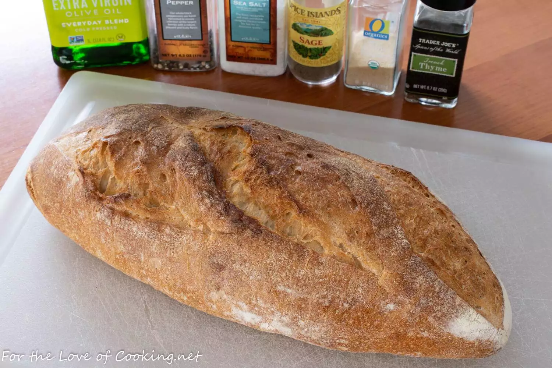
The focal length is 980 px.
> width of the crusty bread loaf?
4.7 in
> Guess the length of the crusty bread loaf.
12.2 in
